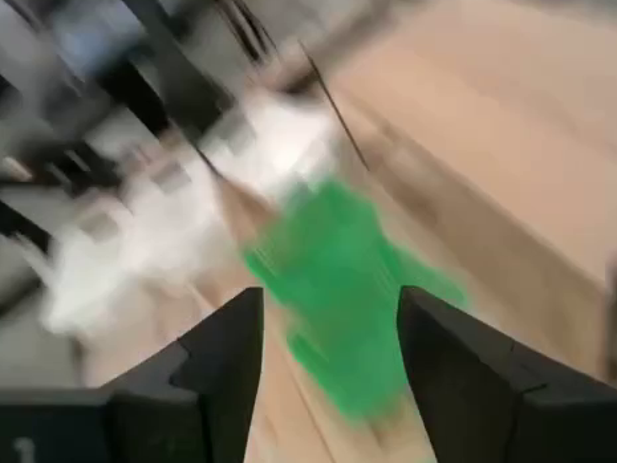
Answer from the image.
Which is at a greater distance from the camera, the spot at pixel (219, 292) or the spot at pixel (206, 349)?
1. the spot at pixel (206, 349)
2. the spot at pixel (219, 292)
2. the spot at pixel (219, 292)
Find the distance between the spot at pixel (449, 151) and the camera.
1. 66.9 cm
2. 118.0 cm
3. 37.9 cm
3. 37.9 cm
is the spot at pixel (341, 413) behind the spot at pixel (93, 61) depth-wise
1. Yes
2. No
2. No
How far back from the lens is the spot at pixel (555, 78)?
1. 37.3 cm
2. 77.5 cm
1. 37.3 cm
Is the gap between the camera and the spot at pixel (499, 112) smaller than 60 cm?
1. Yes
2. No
1. Yes
